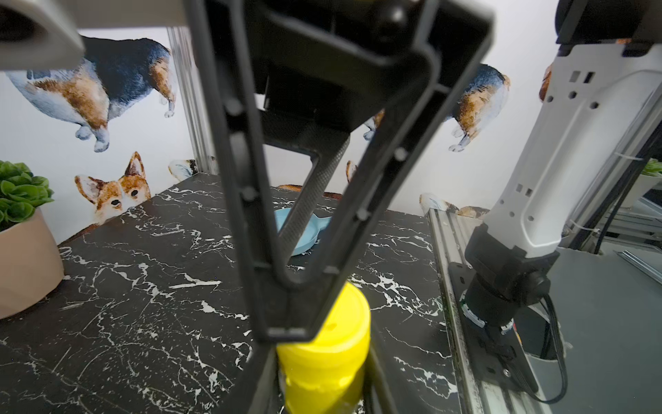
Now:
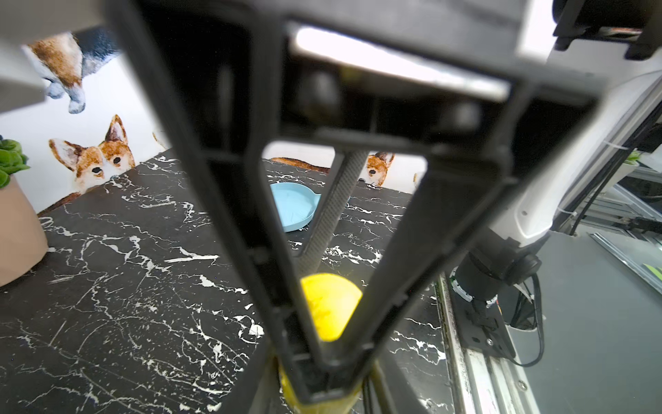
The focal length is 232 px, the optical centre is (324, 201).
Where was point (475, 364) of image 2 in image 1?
[492, 399]
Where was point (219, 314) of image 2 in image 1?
[217, 341]
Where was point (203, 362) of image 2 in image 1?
[197, 392]
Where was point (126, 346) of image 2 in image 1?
[124, 373]
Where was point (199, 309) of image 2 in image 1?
[198, 336]
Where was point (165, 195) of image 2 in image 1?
[175, 223]
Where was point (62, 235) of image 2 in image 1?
[78, 263]
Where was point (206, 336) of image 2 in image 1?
[203, 364]
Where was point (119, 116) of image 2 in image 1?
[138, 153]
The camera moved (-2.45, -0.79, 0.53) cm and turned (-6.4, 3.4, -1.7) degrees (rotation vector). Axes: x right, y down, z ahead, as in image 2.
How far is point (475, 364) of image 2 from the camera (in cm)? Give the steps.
Same point in image 1: (492, 399)
Lens distortion: small, but non-square pixels can throw off triangulation
Estimated depth ≈ 30.5 cm
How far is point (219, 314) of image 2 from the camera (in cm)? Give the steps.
Same point in image 1: (217, 341)
Lens distortion: small, but non-square pixels can throw off triangulation
Estimated depth ≈ 31.8 cm
